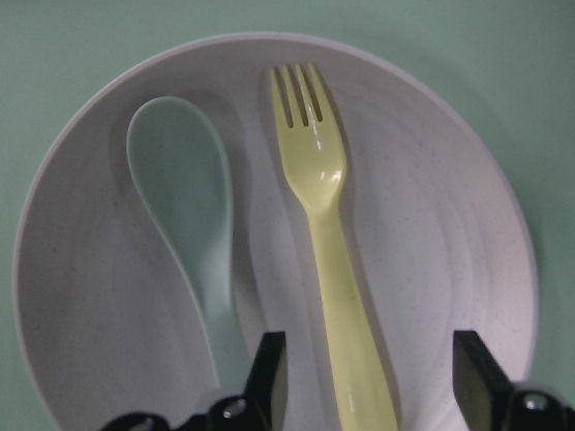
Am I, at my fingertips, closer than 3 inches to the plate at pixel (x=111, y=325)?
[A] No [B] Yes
A
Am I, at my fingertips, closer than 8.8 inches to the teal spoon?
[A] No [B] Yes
B
